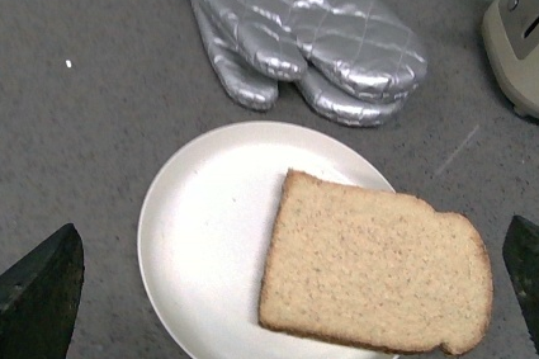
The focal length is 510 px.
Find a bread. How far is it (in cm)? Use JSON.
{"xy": [372, 270], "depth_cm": 31.8}
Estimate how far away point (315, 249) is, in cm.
32.6
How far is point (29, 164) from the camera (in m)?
0.340
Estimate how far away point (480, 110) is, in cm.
46.4
